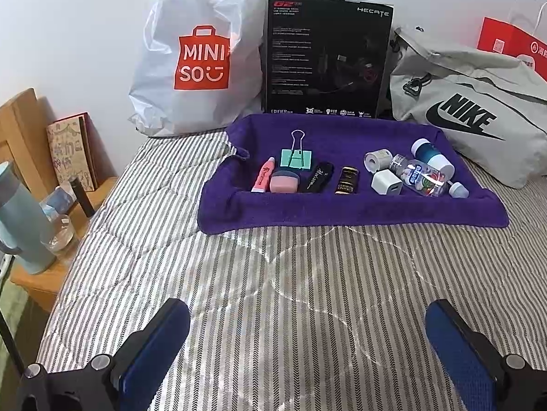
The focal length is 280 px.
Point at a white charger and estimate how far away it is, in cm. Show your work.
Pixel: (387, 182)
Endpoints: (371, 182), (402, 182)
Apparent size = 402 - 371 = 31 px
Actual size: about 3.9 cm
Depth = focal length * actual size / apparent size = 280 * 3.9 / 31 = 35.2 cm
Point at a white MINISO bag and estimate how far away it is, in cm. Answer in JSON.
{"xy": [201, 61], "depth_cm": 35.3}
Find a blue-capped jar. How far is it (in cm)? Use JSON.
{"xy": [432, 156], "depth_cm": 38.0}
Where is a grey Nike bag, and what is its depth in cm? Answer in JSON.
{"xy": [488, 112], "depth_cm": 37.3}
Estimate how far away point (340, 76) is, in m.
0.454
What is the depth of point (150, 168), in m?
0.387
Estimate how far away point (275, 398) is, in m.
0.186
